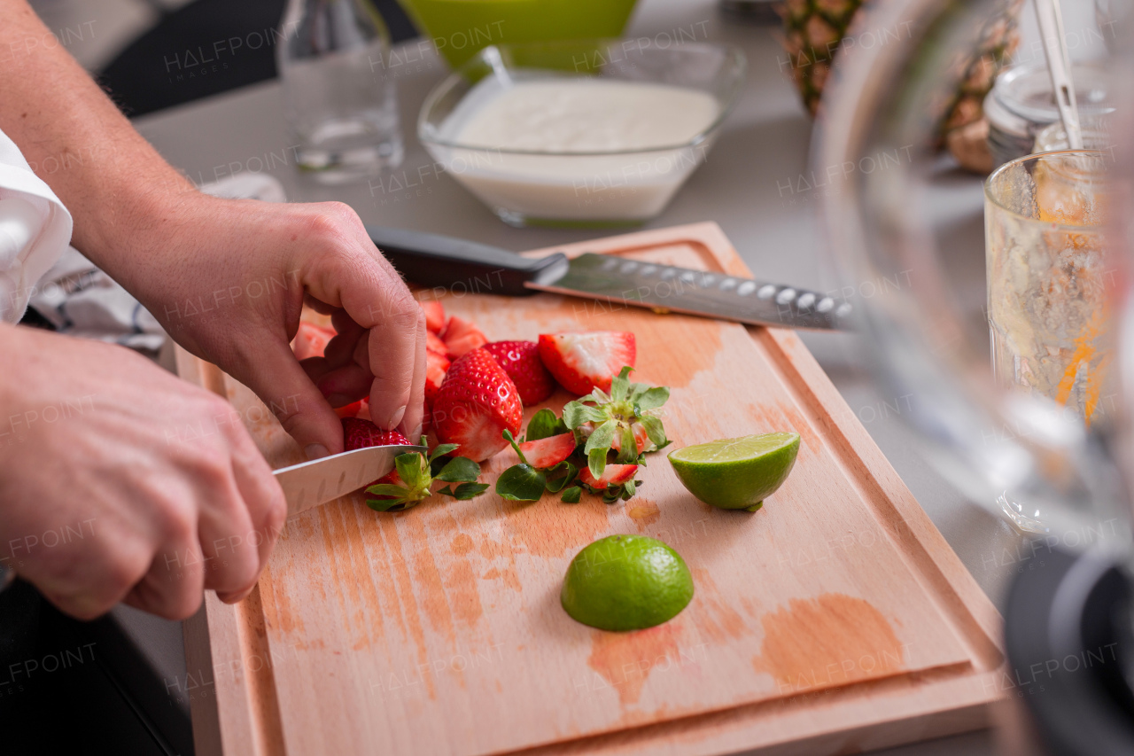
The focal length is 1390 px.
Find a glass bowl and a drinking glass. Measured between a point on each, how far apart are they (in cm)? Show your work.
Glass bowl: at (590, 165), depth ≈ 76.4 cm
Drinking glass: at (1049, 286), depth ≈ 53.6 cm
Offset across the image ≈ 19.1 cm
Depth offset = 76.4 - 53.6 = 22.8 cm
Distance = √(offset across the image² + depth offset²) = √(19.1² + 22.8²) = 29.7 cm
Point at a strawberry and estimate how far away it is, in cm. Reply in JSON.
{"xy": [477, 407], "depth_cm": 61.0}
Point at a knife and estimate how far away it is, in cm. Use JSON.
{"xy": [604, 283], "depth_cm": 71.8}
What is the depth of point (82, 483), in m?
0.462
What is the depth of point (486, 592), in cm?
56.2
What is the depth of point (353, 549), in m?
0.586
